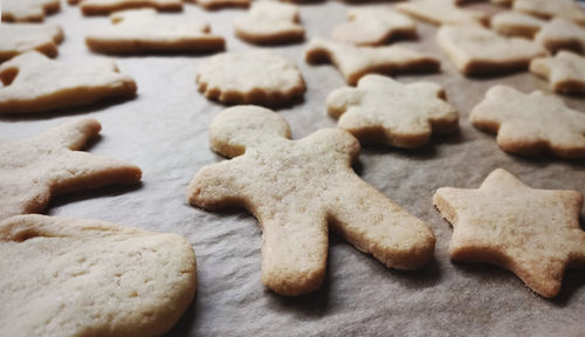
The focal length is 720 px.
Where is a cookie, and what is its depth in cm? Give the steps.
Location: (303, 198)
Edge pixels: (210, 137), (420, 266)
Apparent size = √((420 - 210)² + (266 - 137)²) = 246 px
Physical size ≈ 7.3 cm
Depth = focal length · physical size / apparent size = 720 · 7.3 / 246 = 21.4 cm
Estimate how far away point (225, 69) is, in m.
0.28
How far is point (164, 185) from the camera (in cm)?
22.7
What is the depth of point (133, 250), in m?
0.19
